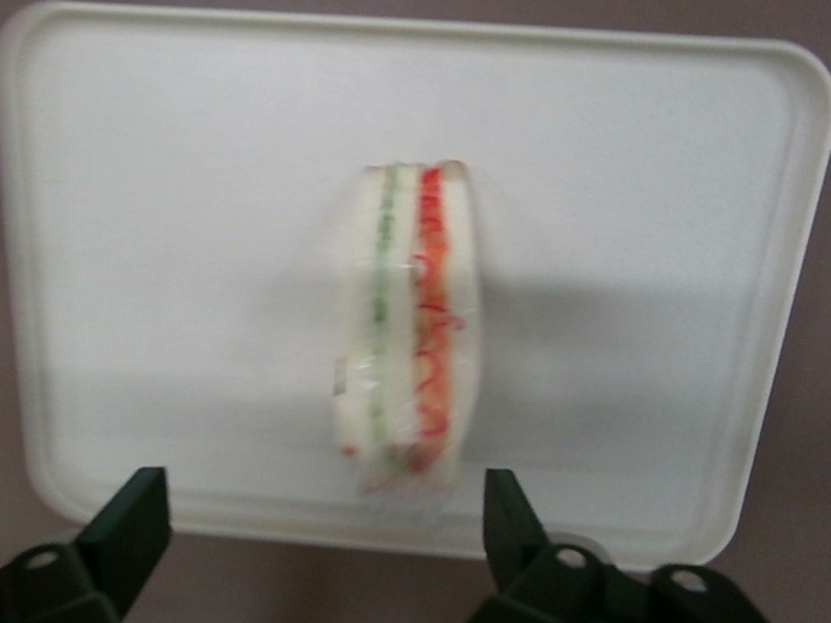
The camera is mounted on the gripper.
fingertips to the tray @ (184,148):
79mm left; 106mm up; 129mm forward
